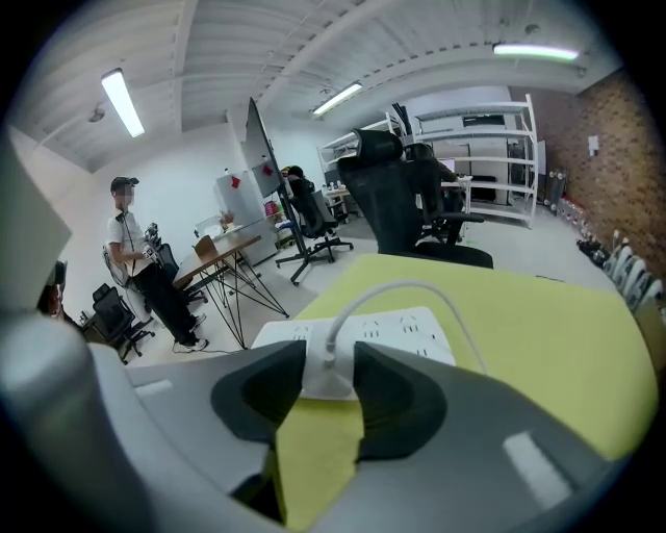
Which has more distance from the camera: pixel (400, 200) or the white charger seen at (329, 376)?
That would be pixel (400, 200).

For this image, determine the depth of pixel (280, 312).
Around 1.32 m.

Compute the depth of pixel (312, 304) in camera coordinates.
Approximately 0.26 m.

